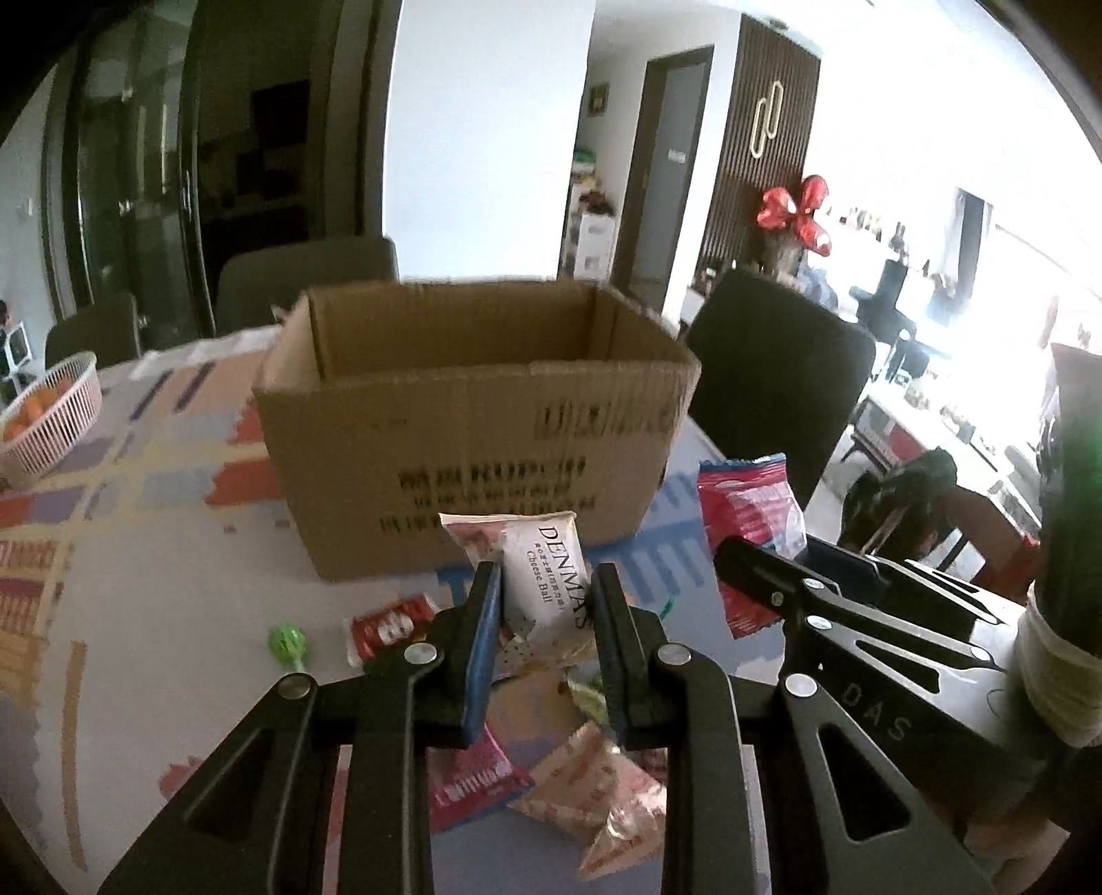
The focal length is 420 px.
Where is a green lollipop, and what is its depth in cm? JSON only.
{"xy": [284, 638], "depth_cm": 19.3}
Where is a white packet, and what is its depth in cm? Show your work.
Pixel: (537, 551)
Opposite edges: (507, 514), (544, 667)
Apparent span = sqrt((544 - 507)^2 + (667 - 514)^2) = 157 px
Actual span ≈ 4.9 cm
Distance = focal length * actual span / apparent span = 420 * 4.9 / 157 = 13.1 cm
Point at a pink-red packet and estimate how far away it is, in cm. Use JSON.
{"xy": [748, 498], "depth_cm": 15.7}
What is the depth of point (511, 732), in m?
0.199
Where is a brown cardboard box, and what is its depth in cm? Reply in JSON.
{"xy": [403, 405], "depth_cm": 18.1}
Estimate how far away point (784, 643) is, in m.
0.253
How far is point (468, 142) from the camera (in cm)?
99.0
